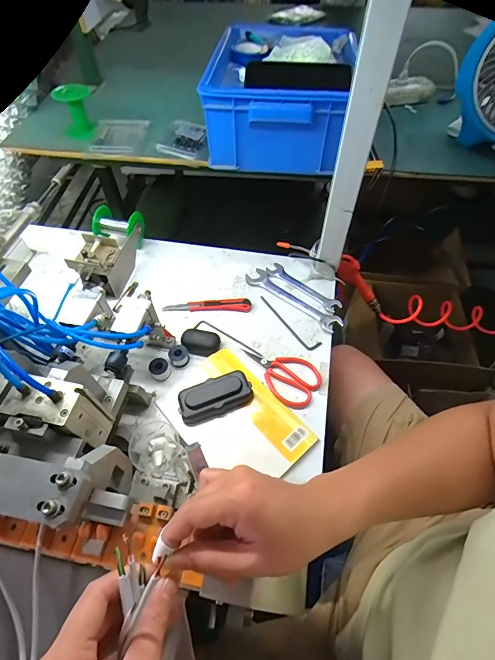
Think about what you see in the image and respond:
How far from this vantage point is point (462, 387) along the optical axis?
922 millimetres

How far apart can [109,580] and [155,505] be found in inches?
3.90

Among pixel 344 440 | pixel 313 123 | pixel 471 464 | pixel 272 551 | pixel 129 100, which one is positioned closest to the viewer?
pixel 272 551

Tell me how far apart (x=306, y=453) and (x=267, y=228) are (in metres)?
0.825

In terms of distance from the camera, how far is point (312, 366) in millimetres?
556

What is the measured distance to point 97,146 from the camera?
65.4 cm

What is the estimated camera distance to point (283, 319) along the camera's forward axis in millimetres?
607

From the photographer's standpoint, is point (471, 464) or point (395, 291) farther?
point (395, 291)

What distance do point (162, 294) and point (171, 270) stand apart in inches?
2.13

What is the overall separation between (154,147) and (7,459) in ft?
1.881

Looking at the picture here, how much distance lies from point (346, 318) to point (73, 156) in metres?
0.893

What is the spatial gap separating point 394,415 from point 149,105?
0.876 m

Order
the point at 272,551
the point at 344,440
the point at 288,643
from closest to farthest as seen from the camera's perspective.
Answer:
1. the point at 272,551
2. the point at 288,643
3. the point at 344,440

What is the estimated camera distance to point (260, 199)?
3.468 ft

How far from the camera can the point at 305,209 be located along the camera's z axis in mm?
942

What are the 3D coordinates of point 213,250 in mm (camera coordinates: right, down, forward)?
(-69, -160, 702)

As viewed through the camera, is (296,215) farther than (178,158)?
Yes

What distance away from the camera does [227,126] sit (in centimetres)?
55.9

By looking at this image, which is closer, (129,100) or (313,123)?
(313,123)

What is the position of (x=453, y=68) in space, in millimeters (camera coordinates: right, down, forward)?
(445, -566, 754)

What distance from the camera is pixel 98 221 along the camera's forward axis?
0.657 metres

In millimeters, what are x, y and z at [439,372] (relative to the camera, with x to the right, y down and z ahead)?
(505, 111, 919)

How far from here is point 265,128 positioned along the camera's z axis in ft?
1.804
